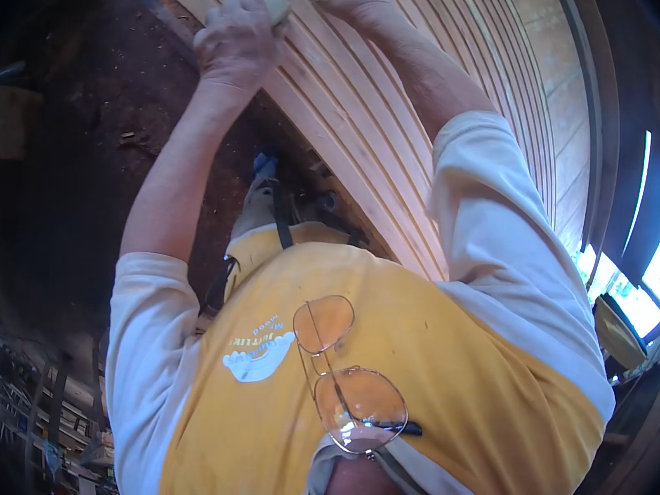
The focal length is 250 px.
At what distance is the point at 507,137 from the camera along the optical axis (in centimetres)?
18.1

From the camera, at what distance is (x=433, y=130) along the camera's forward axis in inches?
9.10

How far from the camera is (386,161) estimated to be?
1.303 feet

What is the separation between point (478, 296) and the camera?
17.3cm

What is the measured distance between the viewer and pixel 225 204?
114.8 cm

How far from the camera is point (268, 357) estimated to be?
0.614 ft

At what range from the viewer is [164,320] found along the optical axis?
0.20 meters

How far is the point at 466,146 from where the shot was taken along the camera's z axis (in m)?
0.19

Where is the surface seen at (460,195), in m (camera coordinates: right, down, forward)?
(0.124, -0.050, 0.216)

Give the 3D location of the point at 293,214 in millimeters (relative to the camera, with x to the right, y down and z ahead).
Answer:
(-98, -88, 668)

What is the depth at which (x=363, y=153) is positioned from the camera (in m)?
0.38

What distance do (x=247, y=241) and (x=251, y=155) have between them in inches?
29.81

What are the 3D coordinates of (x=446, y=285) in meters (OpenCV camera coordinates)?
(0.113, 0.037, 0.225)
